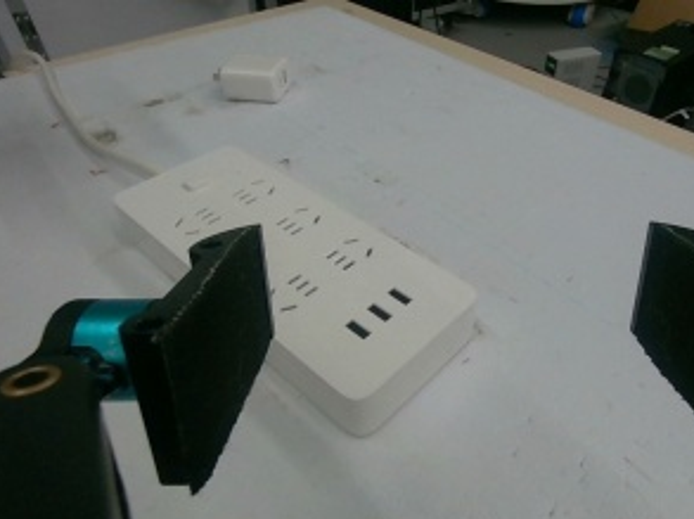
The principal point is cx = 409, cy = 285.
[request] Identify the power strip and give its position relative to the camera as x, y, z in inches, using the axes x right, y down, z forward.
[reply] (-0.7, 0.4, 9.4)
